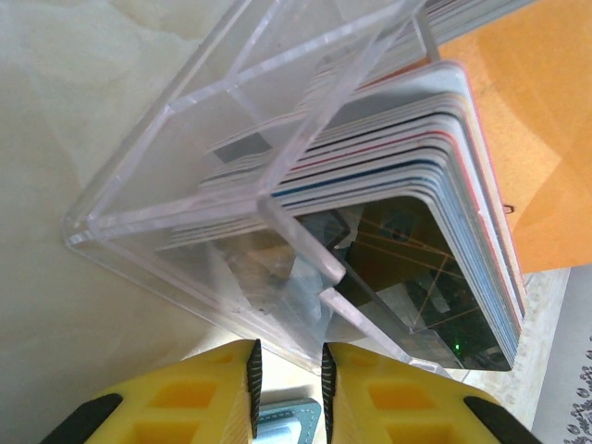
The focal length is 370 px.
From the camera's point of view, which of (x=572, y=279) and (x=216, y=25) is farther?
(x=572, y=279)

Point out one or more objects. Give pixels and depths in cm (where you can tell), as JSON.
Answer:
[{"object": "clear box", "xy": [166, 176]}, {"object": "dark card", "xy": [407, 277], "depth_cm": 6.3}]

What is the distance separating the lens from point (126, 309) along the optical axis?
8.1cm

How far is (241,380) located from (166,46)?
70 millimetres

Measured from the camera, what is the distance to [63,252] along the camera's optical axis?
7.0 centimetres

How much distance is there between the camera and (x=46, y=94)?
6.4 centimetres

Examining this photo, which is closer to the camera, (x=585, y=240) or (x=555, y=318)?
(x=585, y=240)

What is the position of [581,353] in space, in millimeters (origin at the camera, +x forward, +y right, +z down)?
(527, 427, 188)

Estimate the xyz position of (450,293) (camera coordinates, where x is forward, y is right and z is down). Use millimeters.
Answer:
(65, 29, 12)

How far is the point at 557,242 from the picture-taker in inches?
3.88

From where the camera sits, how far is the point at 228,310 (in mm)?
100

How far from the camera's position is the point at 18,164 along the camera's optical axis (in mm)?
63

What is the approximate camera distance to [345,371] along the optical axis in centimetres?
7.3

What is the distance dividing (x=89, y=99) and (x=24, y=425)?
65 millimetres

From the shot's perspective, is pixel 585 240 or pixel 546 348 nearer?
pixel 585 240

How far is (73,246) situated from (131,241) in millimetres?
11

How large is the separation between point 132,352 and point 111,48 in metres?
0.065

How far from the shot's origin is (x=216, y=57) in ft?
0.278
